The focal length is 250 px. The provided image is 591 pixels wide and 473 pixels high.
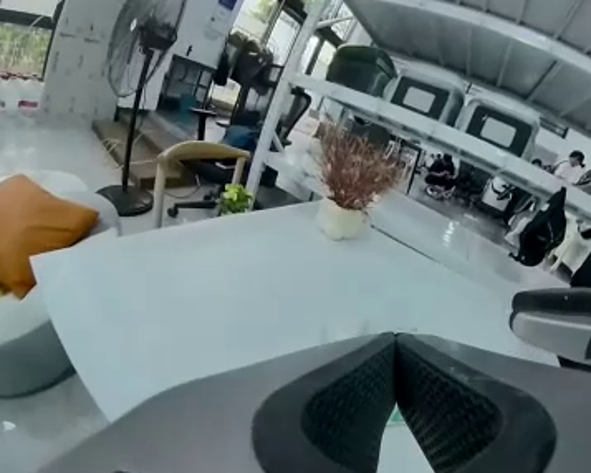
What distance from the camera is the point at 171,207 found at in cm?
168.9

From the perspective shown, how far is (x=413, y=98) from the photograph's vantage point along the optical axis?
0.761m

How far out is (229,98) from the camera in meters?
3.949

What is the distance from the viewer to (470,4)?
0.728 metres

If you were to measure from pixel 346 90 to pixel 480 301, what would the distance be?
0.769 m

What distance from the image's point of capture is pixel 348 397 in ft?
0.239

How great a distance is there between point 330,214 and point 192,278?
11.42 inches

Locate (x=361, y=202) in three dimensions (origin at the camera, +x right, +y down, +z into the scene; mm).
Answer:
(129, -68, 484)

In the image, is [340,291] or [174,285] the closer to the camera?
[174,285]

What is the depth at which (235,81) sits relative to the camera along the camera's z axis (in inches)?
144.68

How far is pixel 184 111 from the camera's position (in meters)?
3.418

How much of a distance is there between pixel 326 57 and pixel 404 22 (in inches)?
168.62

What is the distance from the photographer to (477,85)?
0.846 m

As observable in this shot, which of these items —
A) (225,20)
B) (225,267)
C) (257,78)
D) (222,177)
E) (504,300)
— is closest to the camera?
(225,267)

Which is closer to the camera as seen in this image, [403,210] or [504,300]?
[504,300]

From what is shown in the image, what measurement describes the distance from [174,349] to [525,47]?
1.057m

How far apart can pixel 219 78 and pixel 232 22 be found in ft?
2.913

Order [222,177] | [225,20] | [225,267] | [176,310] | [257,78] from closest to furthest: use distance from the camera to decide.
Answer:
[176,310] < [225,267] < [222,177] < [257,78] < [225,20]

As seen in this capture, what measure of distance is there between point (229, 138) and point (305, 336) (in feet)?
4.696

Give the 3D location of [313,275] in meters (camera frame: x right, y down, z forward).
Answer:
(0.027, 0.061, 0.393)

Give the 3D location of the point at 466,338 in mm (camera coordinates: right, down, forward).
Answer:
(259, 174, 322)

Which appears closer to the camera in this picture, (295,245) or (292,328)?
(292,328)

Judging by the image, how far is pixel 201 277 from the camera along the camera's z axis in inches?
12.81
